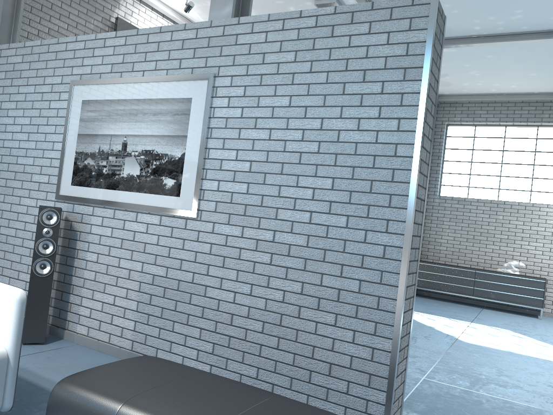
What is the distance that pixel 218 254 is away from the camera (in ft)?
10.5

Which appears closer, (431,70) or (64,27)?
(431,70)

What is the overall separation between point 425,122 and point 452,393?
218 centimetres

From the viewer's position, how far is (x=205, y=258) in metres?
3.26

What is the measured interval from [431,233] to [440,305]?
5.69 ft

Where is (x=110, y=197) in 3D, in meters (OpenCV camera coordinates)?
(-1.29, -0.08, 3.71)

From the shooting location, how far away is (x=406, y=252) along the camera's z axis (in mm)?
2617

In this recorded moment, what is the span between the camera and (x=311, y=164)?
2.93m

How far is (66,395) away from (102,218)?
186cm

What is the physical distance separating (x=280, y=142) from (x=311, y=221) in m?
0.55

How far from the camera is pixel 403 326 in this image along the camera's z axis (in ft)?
8.79

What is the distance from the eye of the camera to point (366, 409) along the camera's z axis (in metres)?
2.66

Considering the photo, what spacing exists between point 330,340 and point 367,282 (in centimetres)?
41

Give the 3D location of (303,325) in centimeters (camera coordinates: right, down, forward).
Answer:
(16, 71, 287)

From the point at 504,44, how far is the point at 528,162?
3374 millimetres

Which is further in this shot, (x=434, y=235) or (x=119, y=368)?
(x=434, y=235)

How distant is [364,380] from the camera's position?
2.68 metres

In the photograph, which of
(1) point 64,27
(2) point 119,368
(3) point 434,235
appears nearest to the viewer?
(2) point 119,368

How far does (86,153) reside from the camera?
3.87 meters

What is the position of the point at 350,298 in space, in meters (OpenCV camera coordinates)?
(0.42, 0.52, 2.75)

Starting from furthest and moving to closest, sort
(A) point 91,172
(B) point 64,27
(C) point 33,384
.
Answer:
(B) point 64,27 → (A) point 91,172 → (C) point 33,384

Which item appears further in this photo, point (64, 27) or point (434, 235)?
point (434, 235)

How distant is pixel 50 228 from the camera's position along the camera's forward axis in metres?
3.63
